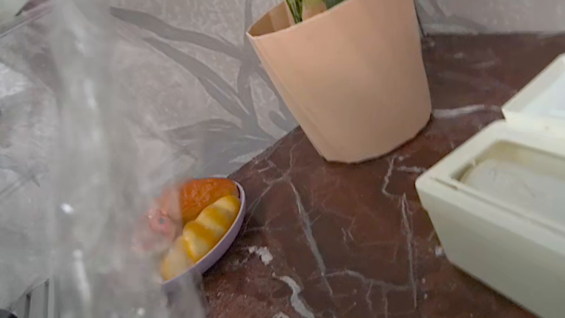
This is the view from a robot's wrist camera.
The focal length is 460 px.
Input: How wide is the flower pot located at (341, 61) from the gripper's point of view?
Output: about 16.5cm
